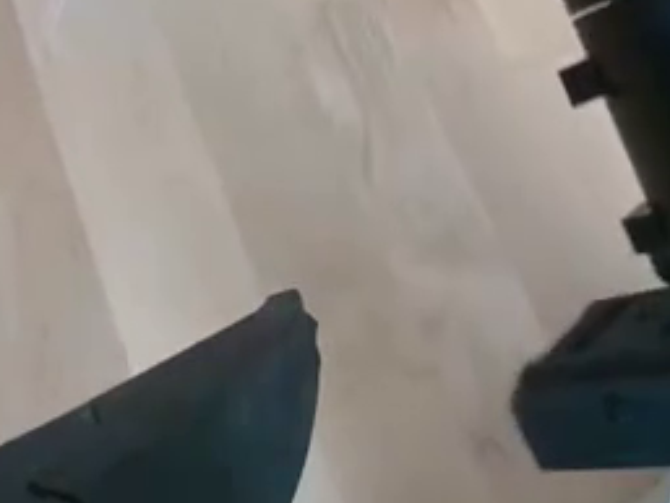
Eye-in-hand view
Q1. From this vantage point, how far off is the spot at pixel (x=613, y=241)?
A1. about 343mm

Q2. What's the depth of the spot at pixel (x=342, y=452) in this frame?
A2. about 287mm

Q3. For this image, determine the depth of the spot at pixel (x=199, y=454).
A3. about 80mm

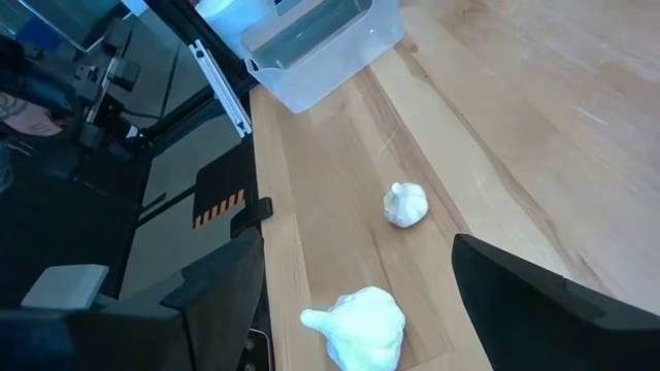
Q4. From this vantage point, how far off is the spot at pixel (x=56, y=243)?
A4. about 1860mm

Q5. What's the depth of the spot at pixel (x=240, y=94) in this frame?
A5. about 536mm

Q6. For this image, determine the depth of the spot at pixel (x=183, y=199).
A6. about 2269mm

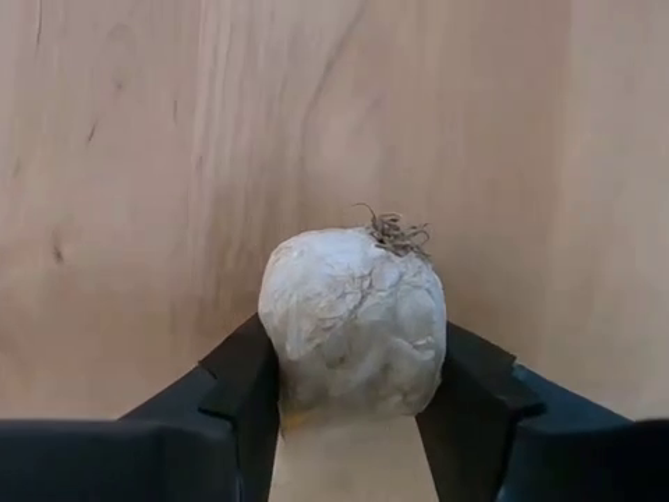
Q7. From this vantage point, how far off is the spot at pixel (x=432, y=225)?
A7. about 114mm

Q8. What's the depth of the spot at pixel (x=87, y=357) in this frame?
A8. about 104mm

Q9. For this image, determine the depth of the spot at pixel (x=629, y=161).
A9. about 120mm

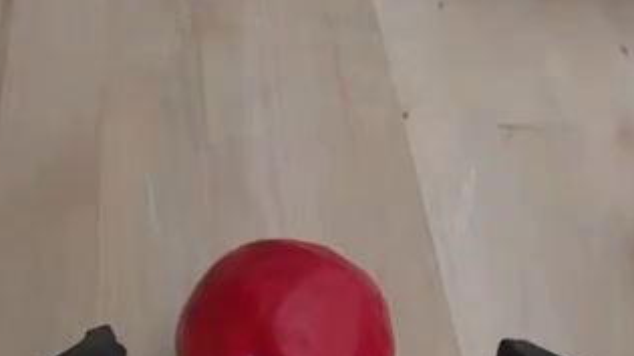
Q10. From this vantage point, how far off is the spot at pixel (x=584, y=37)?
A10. about 377mm

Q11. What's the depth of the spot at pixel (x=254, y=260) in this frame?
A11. about 200mm

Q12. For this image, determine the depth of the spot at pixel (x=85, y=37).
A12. about 321mm

